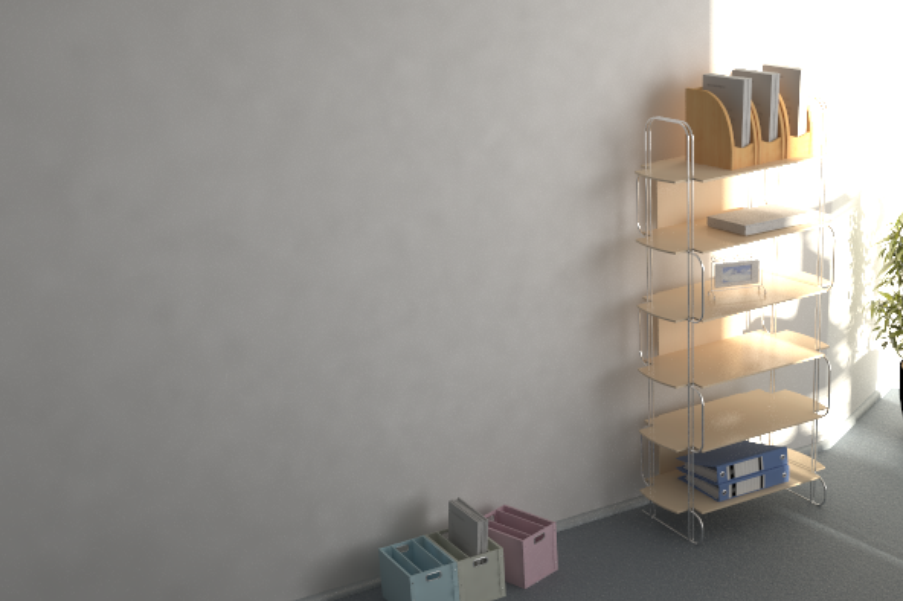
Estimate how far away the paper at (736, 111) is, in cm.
472.5
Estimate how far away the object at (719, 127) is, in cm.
472.3
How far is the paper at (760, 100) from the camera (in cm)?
476.9
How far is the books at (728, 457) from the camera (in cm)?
518.1
